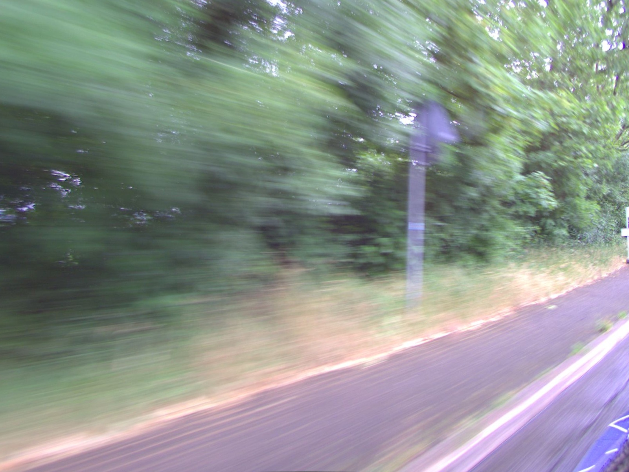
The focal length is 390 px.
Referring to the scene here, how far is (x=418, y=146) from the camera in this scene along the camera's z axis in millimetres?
5466

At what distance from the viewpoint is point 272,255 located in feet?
21.0

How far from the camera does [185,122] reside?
255cm

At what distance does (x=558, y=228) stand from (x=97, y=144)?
1590 centimetres

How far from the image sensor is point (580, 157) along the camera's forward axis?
1110cm

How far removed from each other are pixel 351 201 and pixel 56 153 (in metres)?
5.30

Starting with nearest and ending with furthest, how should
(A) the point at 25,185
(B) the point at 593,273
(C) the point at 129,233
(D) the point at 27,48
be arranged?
(D) the point at 27,48 < (C) the point at 129,233 < (A) the point at 25,185 < (B) the point at 593,273

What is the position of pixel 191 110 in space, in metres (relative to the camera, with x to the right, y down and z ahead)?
(-0.80, -0.79, 2.52)

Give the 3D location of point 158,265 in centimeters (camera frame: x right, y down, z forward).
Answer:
(-160, 29, 396)

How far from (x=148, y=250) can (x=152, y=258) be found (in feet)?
0.64

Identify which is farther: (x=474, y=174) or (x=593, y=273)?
(x=593, y=273)

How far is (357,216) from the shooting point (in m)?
7.92

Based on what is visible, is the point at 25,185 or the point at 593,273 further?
the point at 593,273

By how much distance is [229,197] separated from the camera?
4250 mm

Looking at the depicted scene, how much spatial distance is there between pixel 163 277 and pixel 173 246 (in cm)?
39

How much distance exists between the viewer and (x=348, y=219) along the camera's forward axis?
26.5 ft

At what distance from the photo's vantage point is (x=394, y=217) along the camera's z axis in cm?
780

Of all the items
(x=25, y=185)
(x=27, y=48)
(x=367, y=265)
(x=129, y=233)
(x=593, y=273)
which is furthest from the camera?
(x=593, y=273)

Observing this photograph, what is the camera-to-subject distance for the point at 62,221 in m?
3.05

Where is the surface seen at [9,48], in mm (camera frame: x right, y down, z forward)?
(-1226, -725, 1542)

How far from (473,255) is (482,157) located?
307 centimetres

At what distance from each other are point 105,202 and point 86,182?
0.21 metres

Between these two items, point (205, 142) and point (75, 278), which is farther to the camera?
point (75, 278)
